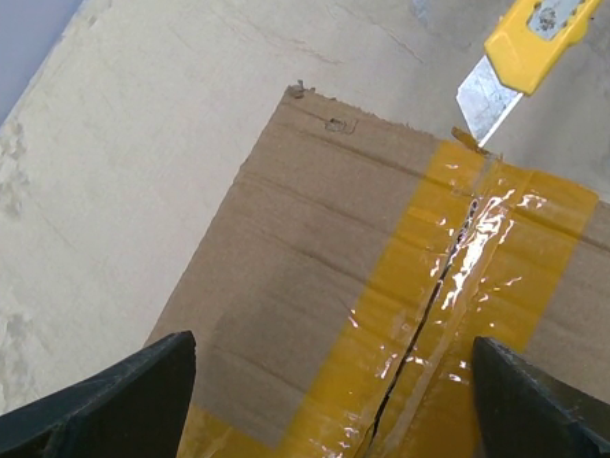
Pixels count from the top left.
> From the camera, how far is the spot at (457, 317)?
Options: 32.8 cm | 15.0 cm
15.0 cm
> Depth of the spot at (235, 78) minus depth of the spot at (348, 139)?
Options: 5.4 cm | 22.8 cm | 47.0 cm | 11.1 cm
22.8 cm
> Please report how much more distance separates the camera from the spot at (398, 420) than from the spot at (45, 409).
Options: 2.5 cm | 5.1 cm | 10.7 cm | 22.2 cm
5.1 cm
> How far does the camera sit from the spot at (584, 242)?
Options: 25.0 cm | 8.6 cm | 14.6 cm | 5.0 cm
14.6 cm
> For the log: distance between the spot at (584, 242) and the spot at (235, 78)?
Options: 30.7 cm | 62.9 cm | 43.9 cm | 89.9 cm
30.7 cm
> Compute the depth of the spot at (211, 88) in camera coordinates.
Options: 26.4 cm | 40.3 cm | 17.3 cm | 11.3 cm
40.3 cm
